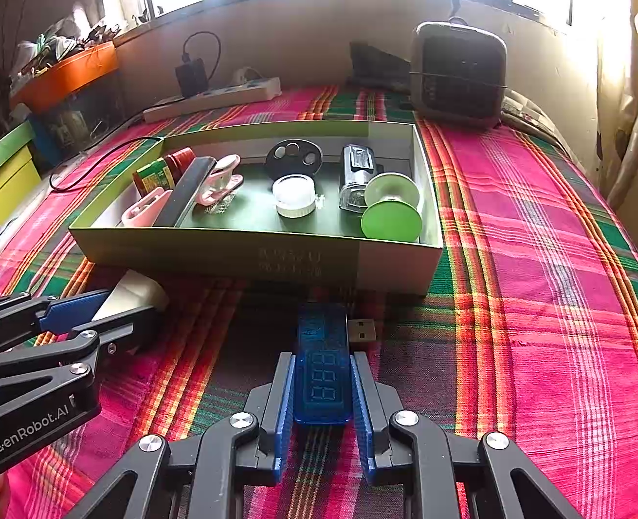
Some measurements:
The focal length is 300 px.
Question: Estimate depth: point (462,451).
(A) 1.2 in
(B) 2.5 in
(C) 3.5 in
(D) 1.7 in
Answer: (B) 2.5 in

Question: closest to cam between point (212,60) and point (128,432)?
(A) point (212,60)
(B) point (128,432)
Answer: (B) point (128,432)

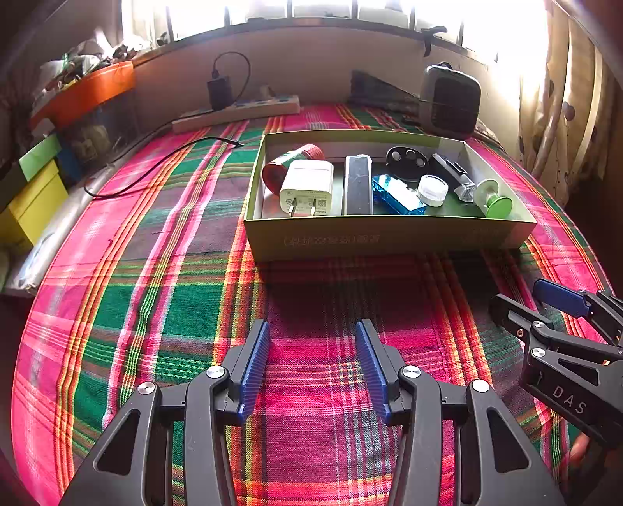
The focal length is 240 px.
Question: Estimate depth: point (467,362).
(A) 4.3 in
(B) 3.0 in
Answer: (A) 4.3 in

Question: closest to cam between point (270,402) and point (469,210)?
(A) point (469,210)
(B) point (270,402)
Answer: (B) point (270,402)

